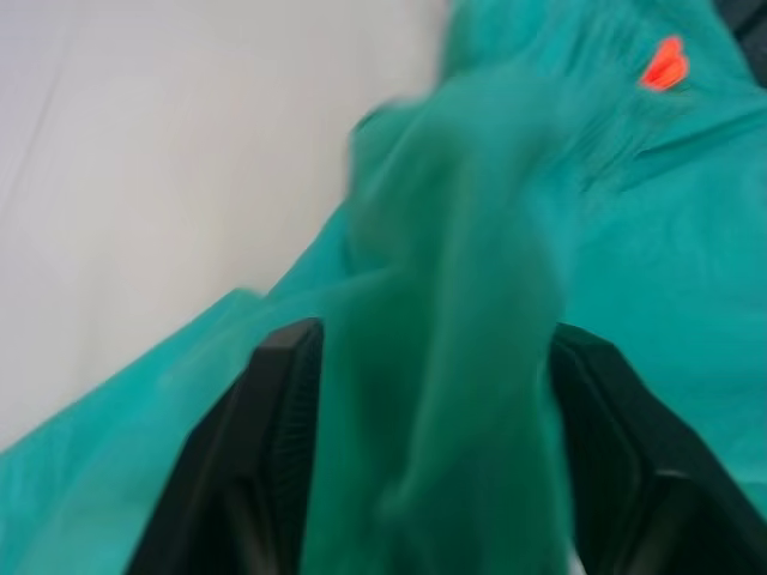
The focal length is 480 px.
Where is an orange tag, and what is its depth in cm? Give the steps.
Position in the image: (666, 71)
Edge pixels: (654, 57), (686, 76)
Span in the image = sqrt((686 - 654)^2 + (76 - 57)^2) = 37 px
Actual span: about 1.7 cm
Depth = focal length * actual span / span in the image = 480 * 1.7 / 37 = 22.1 cm
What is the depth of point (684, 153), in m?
0.206
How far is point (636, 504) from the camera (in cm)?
6.3
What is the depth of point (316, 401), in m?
0.089
